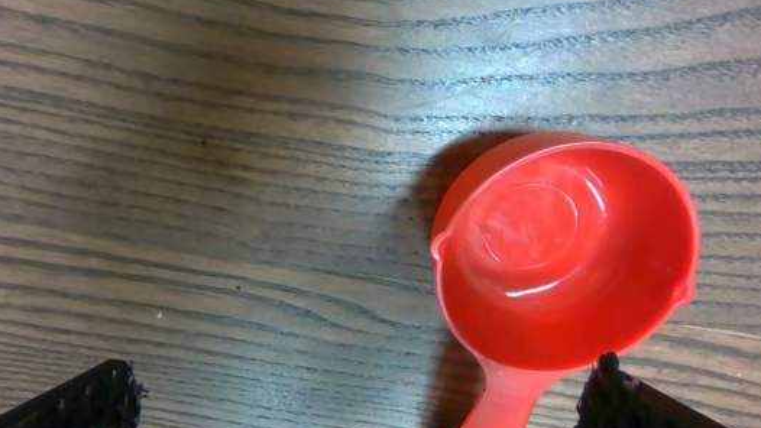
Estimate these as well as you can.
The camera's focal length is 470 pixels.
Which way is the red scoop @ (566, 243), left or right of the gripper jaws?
right
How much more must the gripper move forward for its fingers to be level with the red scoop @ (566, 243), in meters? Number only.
0.05
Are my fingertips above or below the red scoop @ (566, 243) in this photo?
below
